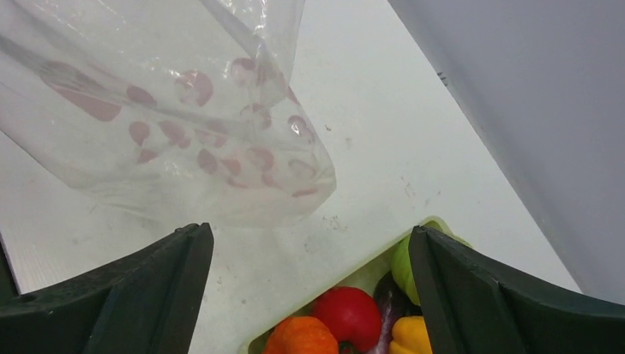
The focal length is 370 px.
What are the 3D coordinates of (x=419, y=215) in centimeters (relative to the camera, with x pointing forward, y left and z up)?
(56.4, -16.3, -5.9)

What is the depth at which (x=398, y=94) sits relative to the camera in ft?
2.149

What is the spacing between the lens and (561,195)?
0.627 m

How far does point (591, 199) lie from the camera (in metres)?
0.585

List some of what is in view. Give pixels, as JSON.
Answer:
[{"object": "mesh basket", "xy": [251, 345]}]

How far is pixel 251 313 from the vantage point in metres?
0.429

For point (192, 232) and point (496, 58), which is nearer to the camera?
point (192, 232)

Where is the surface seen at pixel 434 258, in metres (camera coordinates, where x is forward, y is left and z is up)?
(0.120, -0.040, -0.027)

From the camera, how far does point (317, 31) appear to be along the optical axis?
65.2cm

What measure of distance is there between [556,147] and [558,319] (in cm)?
66.2

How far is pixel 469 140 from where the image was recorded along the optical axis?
2.197 feet

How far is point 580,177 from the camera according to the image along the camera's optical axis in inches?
23.17

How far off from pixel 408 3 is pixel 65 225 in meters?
0.714

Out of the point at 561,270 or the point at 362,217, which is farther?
the point at 561,270

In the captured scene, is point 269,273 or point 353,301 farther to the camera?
point 269,273

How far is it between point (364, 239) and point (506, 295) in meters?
0.444

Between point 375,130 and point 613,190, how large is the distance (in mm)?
372

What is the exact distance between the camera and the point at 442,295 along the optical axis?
0.112 metres
